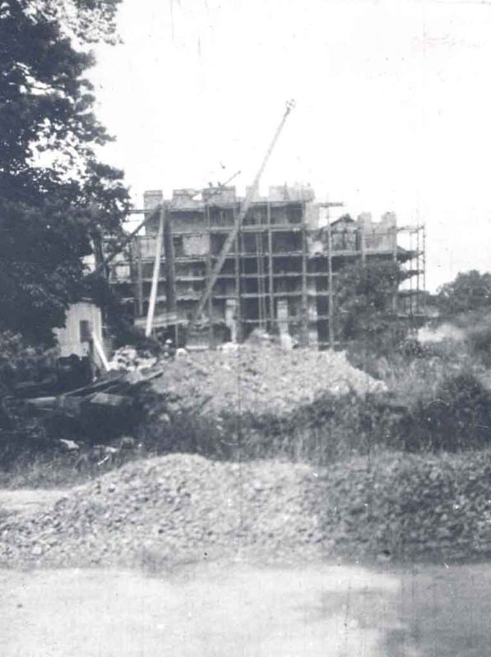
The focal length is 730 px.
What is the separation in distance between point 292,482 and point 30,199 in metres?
6.78

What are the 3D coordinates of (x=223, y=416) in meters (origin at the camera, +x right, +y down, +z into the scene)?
(-0.42, 1.68, 13.84)

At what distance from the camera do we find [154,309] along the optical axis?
15.6 metres

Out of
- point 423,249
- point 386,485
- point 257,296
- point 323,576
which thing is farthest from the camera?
point 257,296

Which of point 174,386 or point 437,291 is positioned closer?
point 174,386

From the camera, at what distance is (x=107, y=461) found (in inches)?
489

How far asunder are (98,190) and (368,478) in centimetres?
708

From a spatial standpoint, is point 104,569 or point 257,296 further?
point 257,296

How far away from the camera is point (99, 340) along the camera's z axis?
14.8 metres

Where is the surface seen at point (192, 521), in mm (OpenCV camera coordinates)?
(-606, 2222, 8391)

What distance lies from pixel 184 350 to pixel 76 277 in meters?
4.21

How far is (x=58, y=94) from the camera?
40.5 feet

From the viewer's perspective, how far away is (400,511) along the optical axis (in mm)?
8289

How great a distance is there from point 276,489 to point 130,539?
1889mm

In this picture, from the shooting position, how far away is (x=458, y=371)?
1488 cm

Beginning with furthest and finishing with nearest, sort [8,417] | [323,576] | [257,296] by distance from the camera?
[257,296] > [8,417] > [323,576]

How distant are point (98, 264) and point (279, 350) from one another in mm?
5788

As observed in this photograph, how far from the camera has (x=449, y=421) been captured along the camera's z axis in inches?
509

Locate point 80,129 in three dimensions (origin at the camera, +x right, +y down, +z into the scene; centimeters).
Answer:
(-283, -342, 1248)

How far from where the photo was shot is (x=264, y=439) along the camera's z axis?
12.9 m

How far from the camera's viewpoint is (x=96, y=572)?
301 inches

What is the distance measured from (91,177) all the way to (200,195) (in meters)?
3.97

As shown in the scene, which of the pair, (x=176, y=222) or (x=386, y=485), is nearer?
(x=386, y=485)
